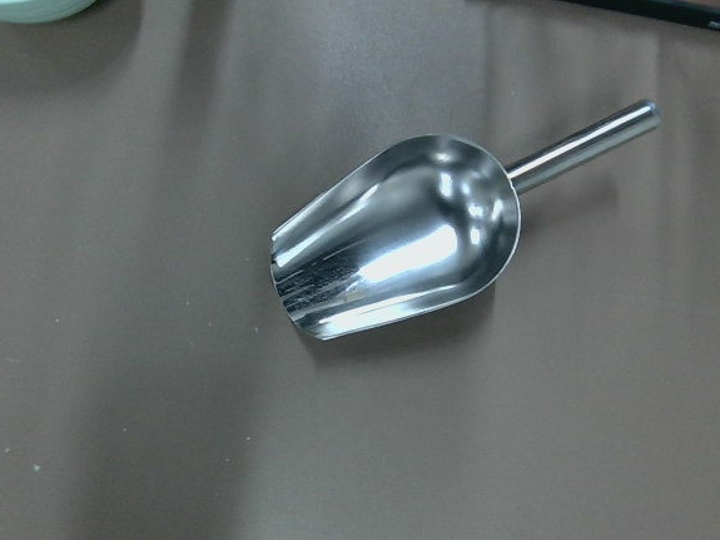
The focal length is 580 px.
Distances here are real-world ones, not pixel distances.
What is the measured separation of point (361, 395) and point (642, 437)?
177 mm

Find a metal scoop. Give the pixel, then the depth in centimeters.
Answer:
(400, 243), 34.4 centimeters

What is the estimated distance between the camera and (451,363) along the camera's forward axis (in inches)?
13.94

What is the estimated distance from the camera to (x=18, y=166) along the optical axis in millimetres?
355

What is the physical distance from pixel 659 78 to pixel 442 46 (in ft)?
0.50

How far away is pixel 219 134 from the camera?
367 millimetres

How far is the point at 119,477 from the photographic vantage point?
0.33m

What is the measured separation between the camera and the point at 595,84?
0.39 m

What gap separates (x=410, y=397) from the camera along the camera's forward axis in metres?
0.35

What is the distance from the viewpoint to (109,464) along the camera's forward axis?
33.2 cm

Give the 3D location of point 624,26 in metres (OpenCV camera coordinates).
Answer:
(0.183, -0.169, 0.399)

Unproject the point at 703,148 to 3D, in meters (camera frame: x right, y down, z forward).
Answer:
(0.233, -0.082, 0.388)

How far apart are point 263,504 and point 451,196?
211mm

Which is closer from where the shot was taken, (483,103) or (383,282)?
(383,282)

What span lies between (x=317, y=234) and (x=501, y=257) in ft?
0.35

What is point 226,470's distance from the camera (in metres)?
0.34

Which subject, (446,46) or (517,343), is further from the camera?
(446,46)
